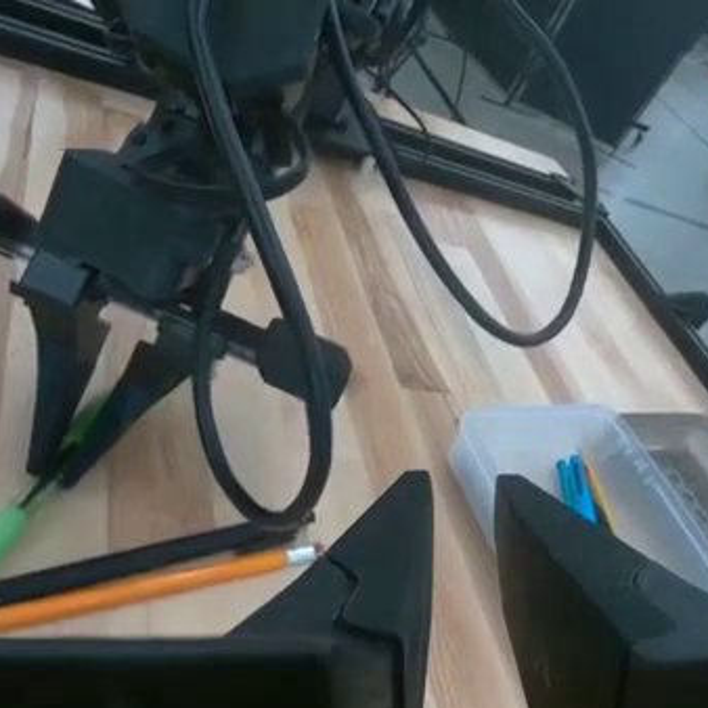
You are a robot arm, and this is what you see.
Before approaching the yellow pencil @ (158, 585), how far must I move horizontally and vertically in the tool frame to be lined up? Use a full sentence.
Aligning the claw with the yellow pencil @ (158, 585) in the gripper frame takes 10.8 cm left and 11.7 cm down.
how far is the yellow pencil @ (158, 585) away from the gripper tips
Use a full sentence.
The straight-line distance between the gripper tips and the yellow pencil @ (158, 585) is 20.6 cm.
